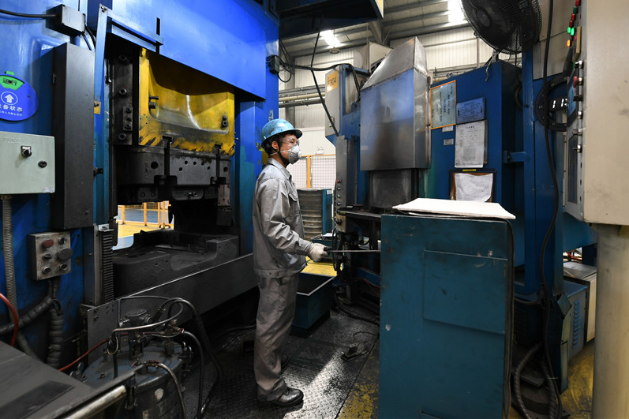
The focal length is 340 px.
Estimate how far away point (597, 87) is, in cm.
147.3
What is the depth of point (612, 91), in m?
1.443
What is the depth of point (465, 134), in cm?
257.1
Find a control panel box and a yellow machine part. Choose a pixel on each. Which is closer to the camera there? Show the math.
Control panel box: at (49, 255), depth ~ 158.5 cm
Yellow machine part: at (184, 106), depth ~ 237.3 cm
Comparison: 158.5 < 237.3
Closer: control panel box
